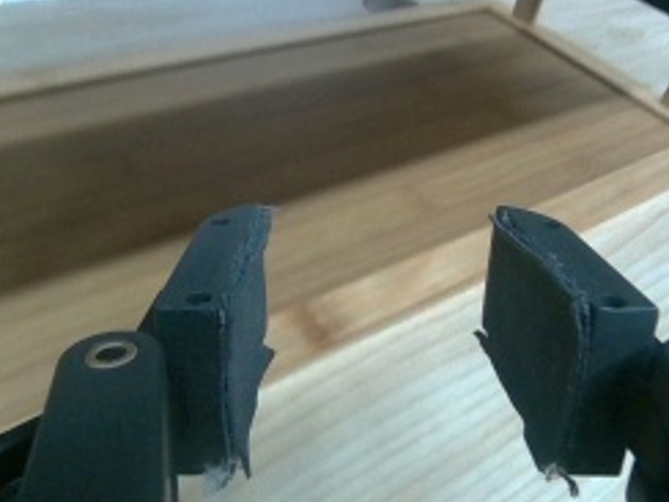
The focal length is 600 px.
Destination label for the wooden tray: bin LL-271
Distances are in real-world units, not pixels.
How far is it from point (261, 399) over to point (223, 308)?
5.7 in
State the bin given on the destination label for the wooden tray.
The wooden tray's destination is bin LL-271.
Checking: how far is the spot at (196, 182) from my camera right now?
11.1 in
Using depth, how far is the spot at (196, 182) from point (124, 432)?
9.1 in
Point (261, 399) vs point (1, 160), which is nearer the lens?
point (261, 399)
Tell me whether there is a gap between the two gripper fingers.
Yes, there is.
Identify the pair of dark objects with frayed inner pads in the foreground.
They are the two fingers of a gripper.
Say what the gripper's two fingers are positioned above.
The fingers are above a pale wood-grain surface and the edge of a wooden panel.
